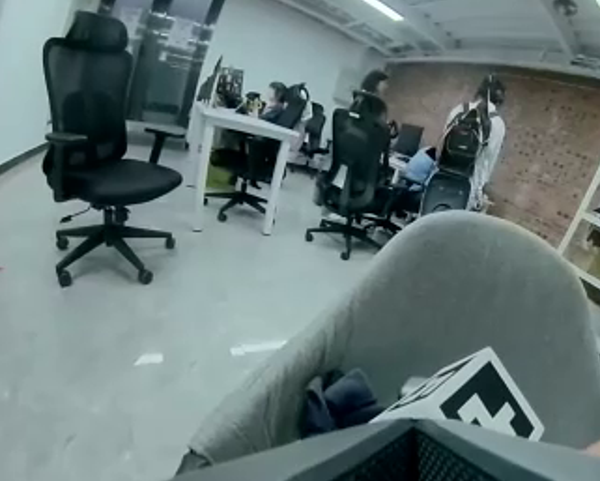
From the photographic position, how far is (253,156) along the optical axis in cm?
217.5

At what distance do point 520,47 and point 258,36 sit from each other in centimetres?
370.0

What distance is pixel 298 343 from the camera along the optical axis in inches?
9.71

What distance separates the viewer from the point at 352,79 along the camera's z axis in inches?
188.17

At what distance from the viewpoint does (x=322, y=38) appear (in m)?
4.360

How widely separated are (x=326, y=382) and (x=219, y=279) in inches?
51.41

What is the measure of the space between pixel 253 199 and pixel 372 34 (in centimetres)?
390.9

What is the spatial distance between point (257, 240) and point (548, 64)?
11.107ft

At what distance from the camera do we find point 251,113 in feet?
9.445

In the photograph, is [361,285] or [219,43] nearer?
[361,285]

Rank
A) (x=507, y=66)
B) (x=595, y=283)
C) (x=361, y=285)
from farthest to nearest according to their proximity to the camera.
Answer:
(x=507, y=66) > (x=595, y=283) > (x=361, y=285)

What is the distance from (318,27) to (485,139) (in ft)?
13.330

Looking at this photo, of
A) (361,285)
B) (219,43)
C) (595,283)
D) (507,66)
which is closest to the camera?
(361,285)

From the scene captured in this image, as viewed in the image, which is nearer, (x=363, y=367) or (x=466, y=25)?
(x=363, y=367)

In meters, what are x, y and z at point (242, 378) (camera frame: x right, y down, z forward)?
(-0.221, 0.462, 0.948)

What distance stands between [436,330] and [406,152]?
3810 mm

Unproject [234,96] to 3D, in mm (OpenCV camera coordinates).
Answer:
(-669, -1341, 2716)

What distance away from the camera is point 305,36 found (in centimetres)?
429.5

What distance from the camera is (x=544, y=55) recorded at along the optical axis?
6.867 ft

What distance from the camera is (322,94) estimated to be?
478.7 cm

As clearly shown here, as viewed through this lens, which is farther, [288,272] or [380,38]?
[380,38]

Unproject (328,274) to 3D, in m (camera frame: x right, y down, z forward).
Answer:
(0.167, 0.207, 1.766)

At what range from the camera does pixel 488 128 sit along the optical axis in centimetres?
148.7
